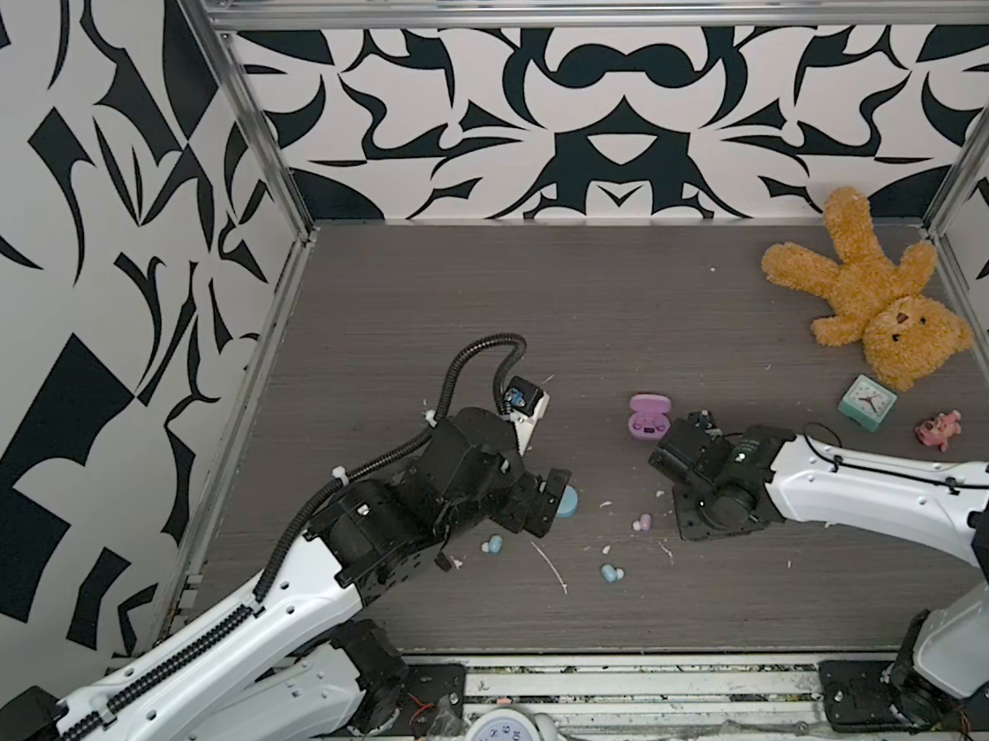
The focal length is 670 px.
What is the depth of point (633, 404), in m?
0.959
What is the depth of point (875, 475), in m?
0.540
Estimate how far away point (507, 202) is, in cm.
125.9
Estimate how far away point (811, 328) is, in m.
1.068
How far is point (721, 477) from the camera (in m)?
0.638
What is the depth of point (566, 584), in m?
0.840
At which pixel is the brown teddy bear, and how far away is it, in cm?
(909, 335), 98.1 cm
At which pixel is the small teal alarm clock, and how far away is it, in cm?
(865, 399), 99.1 cm
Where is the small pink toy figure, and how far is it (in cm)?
(937, 430), 94.6 cm
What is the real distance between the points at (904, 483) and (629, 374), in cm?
55.7
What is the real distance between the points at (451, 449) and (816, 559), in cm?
55.4
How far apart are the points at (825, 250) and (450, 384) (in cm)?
76.5
